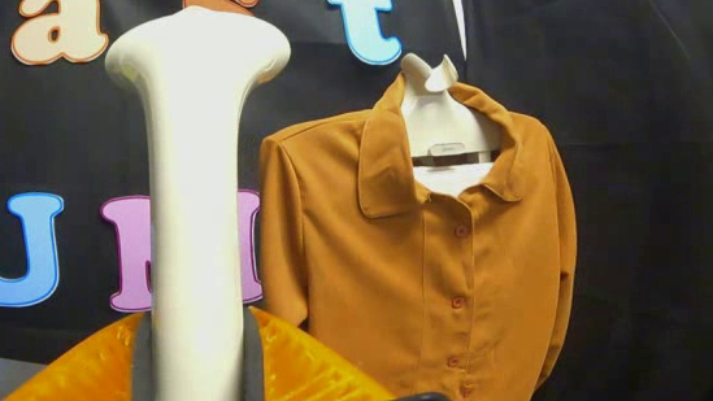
Determine whether the garment steamer at column 194, row 214 is positioned at a distance of less than 100 mm from the camera.
[A] No [B] Yes
Answer: A
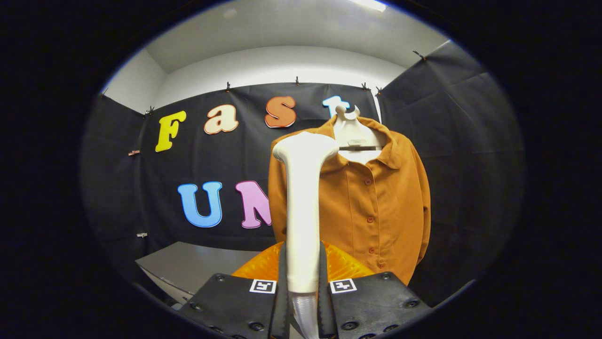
Determine whether the white garment steamer at column 302, row 207 is positioned at a distance of less than 200 mm from the camera.
[A] Yes [B] No
Answer: A
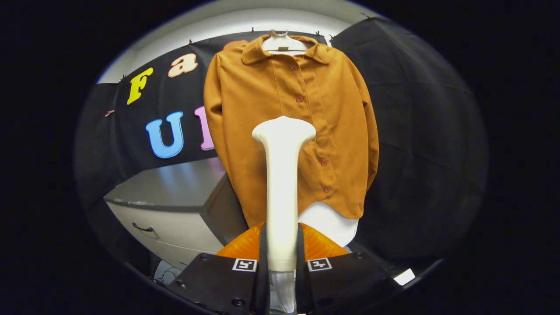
Determine whether the mustard-brown buttoned shirt at column 286, row 98 is positioned at a distance of less than 700 mm from the camera.
[A] Yes [B] No
Answer: A
